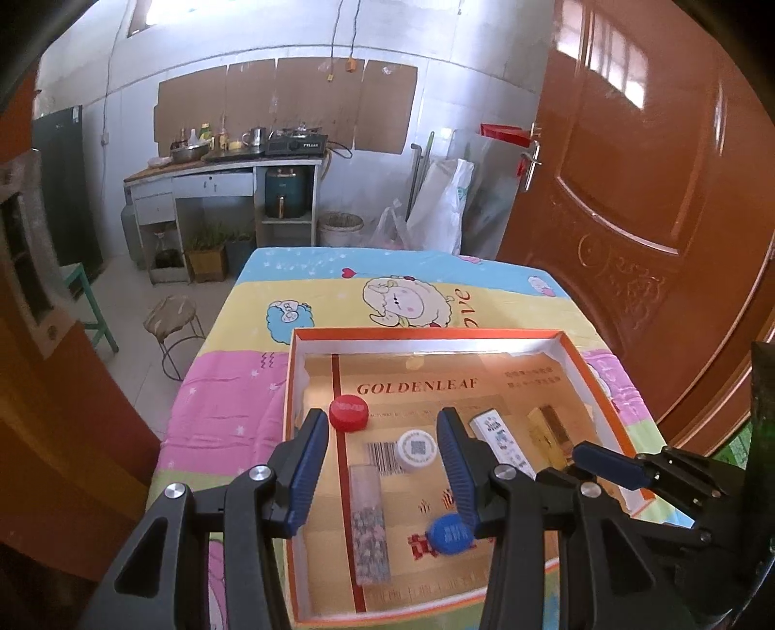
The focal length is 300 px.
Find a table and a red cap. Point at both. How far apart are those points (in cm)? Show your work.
Table: at (232, 402), depth ≈ 22.2 cm
Red cap: at (349, 412), depth ≈ 21.4 cm
Gap in the image plane ≈ 10.1 cm
Depth gap = 22.2 - 21.4 = 0.8 cm
Distance = sqrt(gap in the image plane^2 + depth gap^2) = sqrt(10.1^2 + 0.8^2) = 10.1 cm
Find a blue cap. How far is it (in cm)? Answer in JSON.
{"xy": [450, 533], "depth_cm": 15.7}
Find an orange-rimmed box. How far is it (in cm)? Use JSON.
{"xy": [426, 334], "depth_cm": 27.8}
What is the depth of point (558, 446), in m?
0.205
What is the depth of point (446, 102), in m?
1.468
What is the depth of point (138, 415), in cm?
16.6
